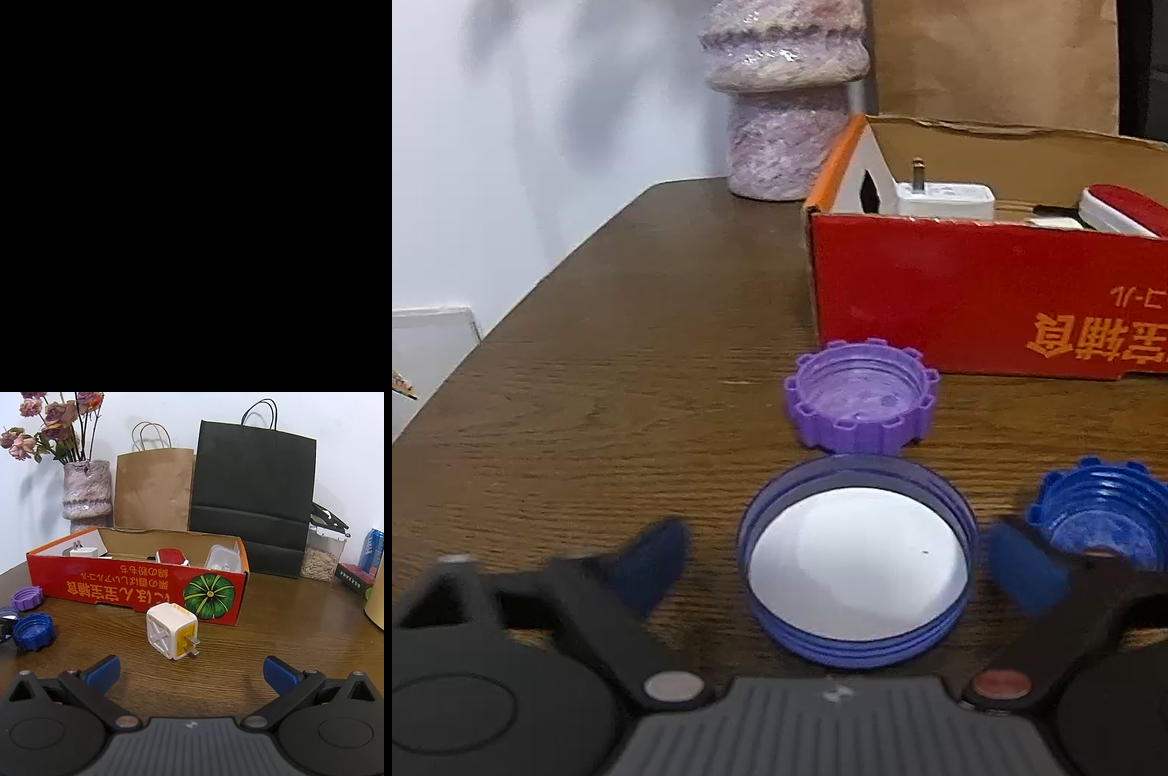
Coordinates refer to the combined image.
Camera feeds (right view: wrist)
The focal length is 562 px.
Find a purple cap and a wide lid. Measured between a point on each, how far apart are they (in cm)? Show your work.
Purple cap: at (858, 403), depth ≈ 19.5 cm
Wide lid: at (858, 563), depth ≈ 15.8 cm
Offset across the image ≈ 4.6 cm
Depth offset = 19.5 − 15.8 = 3.7 cm
Distance = √(offset across the image² + depth offset²) = √(4.6² + 3.7²) = 5.9 cm
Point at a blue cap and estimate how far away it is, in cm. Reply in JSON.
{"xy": [1114, 522], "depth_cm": 14.8}
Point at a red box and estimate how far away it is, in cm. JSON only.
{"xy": [1084, 312], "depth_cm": 20.5}
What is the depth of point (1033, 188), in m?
0.390
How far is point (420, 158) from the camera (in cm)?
52.8
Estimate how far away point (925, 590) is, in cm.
14.7
